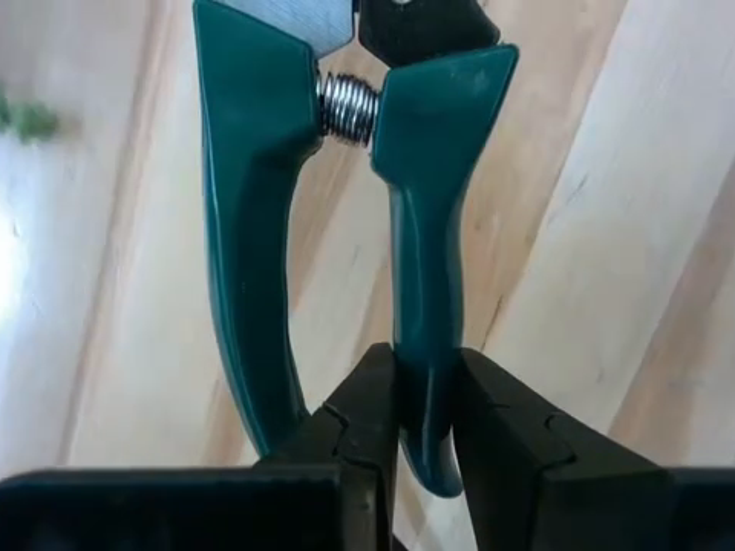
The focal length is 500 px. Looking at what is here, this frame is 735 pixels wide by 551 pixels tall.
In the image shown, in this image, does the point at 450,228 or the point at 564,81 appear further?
the point at 564,81

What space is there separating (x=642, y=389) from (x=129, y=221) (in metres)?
0.196

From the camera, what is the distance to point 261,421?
0.101 metres

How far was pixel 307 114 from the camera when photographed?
0.085 meters

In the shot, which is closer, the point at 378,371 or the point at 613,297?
the point at 378,371

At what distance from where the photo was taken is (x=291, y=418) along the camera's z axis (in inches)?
4.07

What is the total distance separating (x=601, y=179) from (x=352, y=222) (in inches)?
3.32

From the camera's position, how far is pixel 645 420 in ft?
0.547

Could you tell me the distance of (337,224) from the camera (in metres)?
0.178

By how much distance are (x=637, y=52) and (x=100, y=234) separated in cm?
20.2

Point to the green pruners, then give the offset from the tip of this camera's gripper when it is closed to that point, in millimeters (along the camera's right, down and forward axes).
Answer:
(421, 199), offset (-3, -34, -20)

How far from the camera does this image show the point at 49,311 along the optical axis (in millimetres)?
202

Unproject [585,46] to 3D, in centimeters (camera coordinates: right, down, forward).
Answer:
(7.0, -7.4, 15.7)

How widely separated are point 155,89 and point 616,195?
0.167 metres

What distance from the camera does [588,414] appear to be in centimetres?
17.0

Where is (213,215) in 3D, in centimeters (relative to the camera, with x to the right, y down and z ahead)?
(-2.8, -1.1, 9.0)

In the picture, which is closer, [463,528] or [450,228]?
[450,228]

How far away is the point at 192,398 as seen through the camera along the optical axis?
196 millimetres
